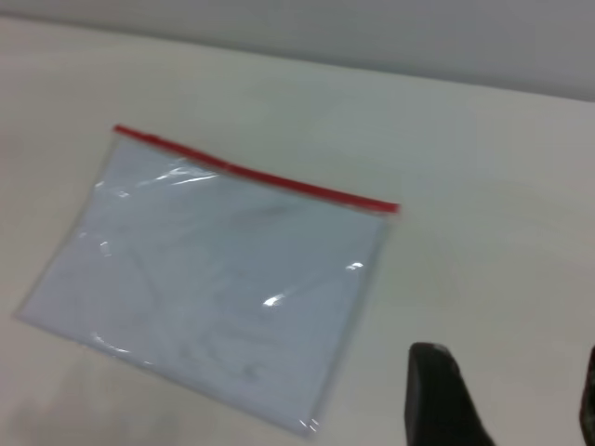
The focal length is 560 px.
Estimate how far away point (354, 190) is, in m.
0.581
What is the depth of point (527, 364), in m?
0.467
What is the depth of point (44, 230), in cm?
60.8
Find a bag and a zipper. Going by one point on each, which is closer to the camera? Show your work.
Bag: pixel (224, 288), depth ≈ 54.1 cm
Zipper: pixel (251, 175), depth ≈ 60.6 cm
Compare the depths: 54.1 < 60.6
Closer to the camera: bag
